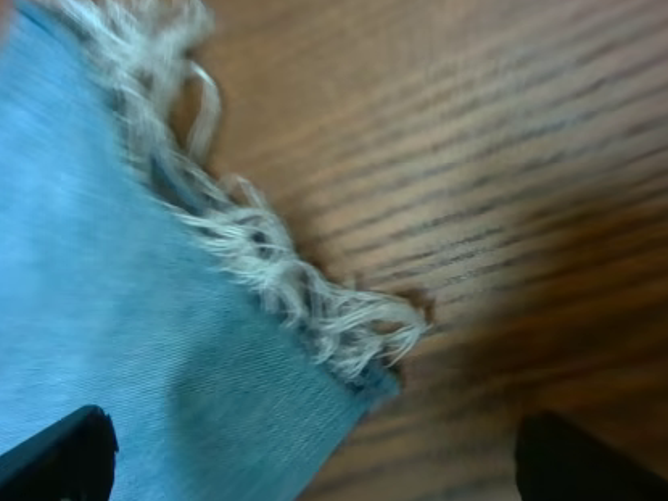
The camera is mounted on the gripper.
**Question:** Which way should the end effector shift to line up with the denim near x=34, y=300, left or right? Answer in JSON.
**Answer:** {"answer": "left"}

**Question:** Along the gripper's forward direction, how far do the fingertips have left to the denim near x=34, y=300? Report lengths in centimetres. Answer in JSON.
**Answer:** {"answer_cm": 6.2}

